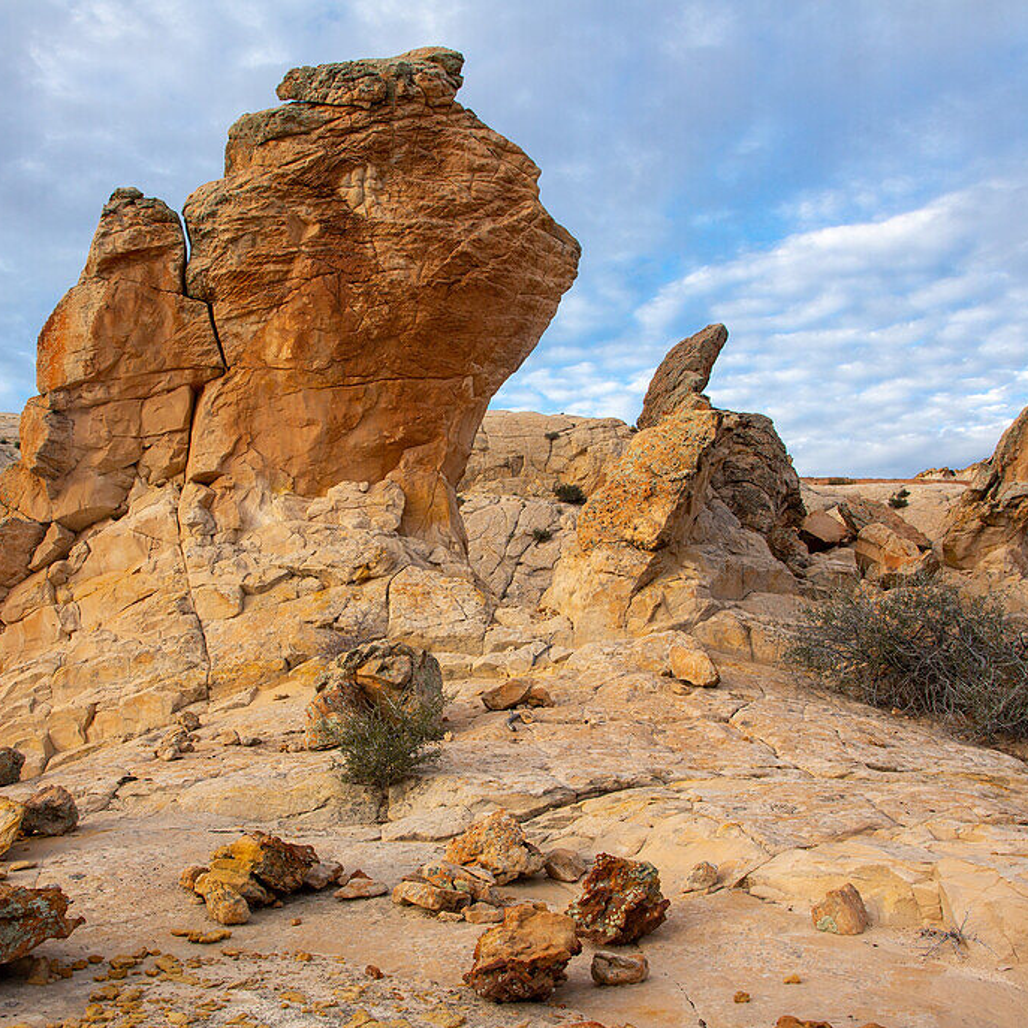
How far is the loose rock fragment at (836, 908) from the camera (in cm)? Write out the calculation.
Endpoints: (811, 913), (867, 913)
Real span ≈ 27.8 cm
Span in pixels = 867 − 811 = 56 px
Focal length ≈ 830 px
Depth = focal length × real span / span in pixels = 830 × 27.8 / 56 = 412.0 cm
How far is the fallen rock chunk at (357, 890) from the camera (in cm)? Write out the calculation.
Endpoints: (333, 893), (389, 889)
Real span ≈ 32.3 cm
Span in pixels = √((389 − 333)² + (893 − 889)²) = 56 px
Depth = focal length × real span / span in pixels = 830 × 32.3 / 56 = 478.7 cm
